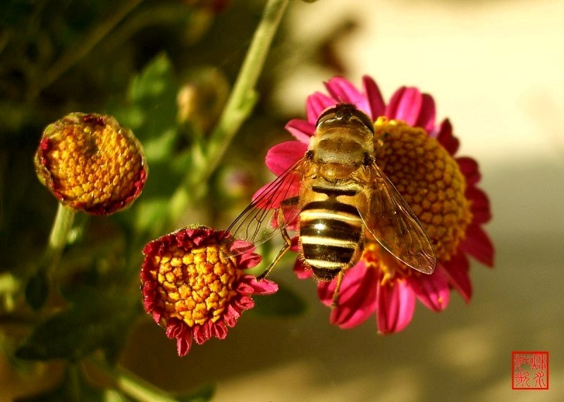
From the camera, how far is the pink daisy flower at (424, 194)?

0.078 metres

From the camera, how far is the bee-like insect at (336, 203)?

0.072 metres

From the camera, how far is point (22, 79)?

0.084 metres

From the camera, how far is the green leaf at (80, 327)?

0.078 metres

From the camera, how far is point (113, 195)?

0.067 metres

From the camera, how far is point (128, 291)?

0.083 metres

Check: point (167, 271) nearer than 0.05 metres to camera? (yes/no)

no

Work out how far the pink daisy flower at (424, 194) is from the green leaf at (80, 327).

0.030 metres

